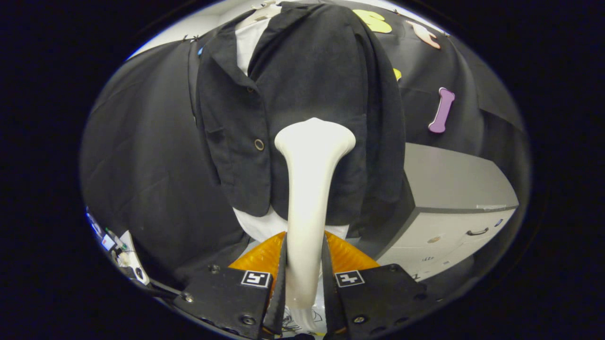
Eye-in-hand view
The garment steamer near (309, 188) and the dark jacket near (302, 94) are 16.6 centimetres apart.
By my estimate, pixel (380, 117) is 21.9 centimetres from the camera.
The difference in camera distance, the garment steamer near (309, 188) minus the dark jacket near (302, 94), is -6.8 centimetres.
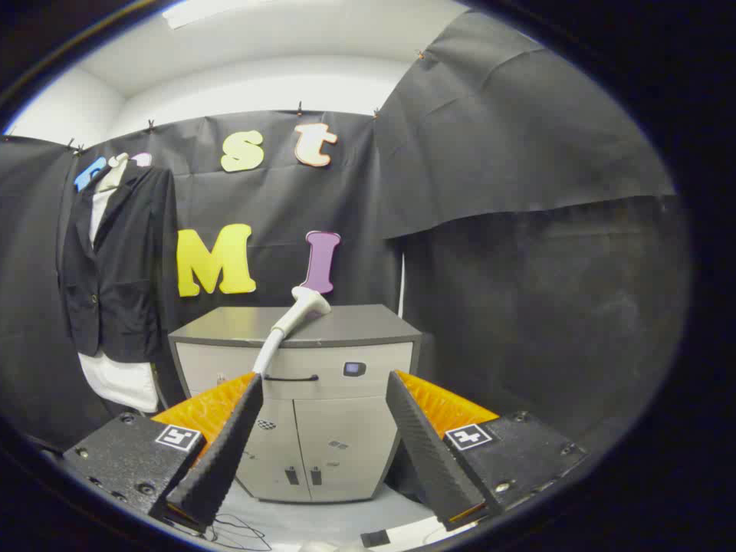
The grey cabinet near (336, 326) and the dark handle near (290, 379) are 16.6 centimetres apart.
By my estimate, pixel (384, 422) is 47.6 centimetres from the camera.
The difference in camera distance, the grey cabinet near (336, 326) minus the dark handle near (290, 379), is 10.5 centimetres.
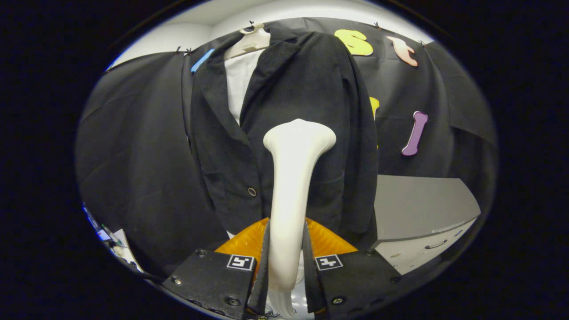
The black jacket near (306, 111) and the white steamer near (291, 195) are 15.7 centimetres apart.
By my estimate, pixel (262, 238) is 10.0 centimetres from the camera.
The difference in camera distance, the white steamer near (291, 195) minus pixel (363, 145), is -10.6 centimetres.
